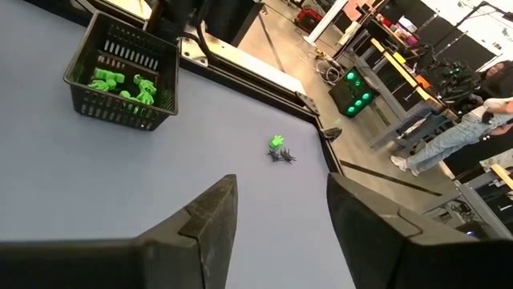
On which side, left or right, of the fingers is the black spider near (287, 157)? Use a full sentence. To reach the black spider near (287, 157), the hand has to go right.
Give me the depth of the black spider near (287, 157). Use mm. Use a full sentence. The scene depth at the black spider near (287, 157) is 466 millimetres.
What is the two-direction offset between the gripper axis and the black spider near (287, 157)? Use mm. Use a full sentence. In the gripper frame, pointing the fingers straight at the black spider near (287, 157) calls for a shift of 46 millimetres to the right and 132 millimetres down.
